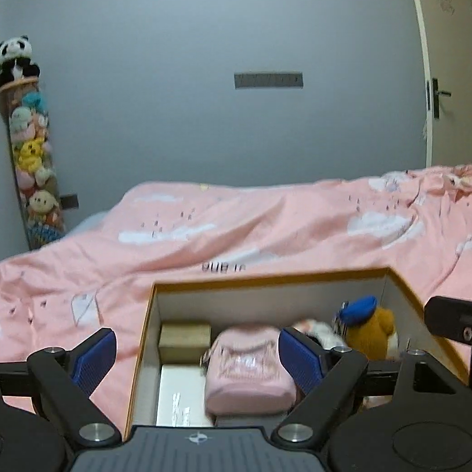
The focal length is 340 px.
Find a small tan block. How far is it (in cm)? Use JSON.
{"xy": [185, 338], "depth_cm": 38.2}
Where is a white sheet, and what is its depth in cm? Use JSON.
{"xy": [180, 397], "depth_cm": 33.9}
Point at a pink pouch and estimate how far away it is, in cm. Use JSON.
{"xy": [248, 374], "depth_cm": 32.4}
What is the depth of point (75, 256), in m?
0.634
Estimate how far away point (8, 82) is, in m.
1.632
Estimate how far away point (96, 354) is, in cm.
11.9
